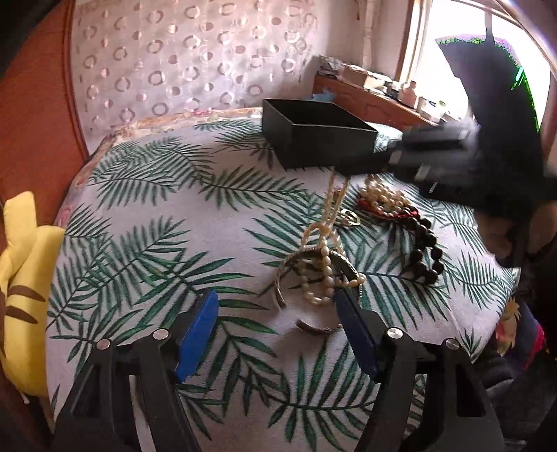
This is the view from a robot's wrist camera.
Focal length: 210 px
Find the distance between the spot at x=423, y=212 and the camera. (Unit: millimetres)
227 millimetres

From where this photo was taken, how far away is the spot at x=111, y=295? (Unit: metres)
0.122 metres

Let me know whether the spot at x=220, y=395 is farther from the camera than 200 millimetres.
no

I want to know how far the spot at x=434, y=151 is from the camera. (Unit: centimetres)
10.5 centimetres

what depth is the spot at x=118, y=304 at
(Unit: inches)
4.7 inches

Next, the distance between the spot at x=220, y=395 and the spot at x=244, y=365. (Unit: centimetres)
2.4 centimetres

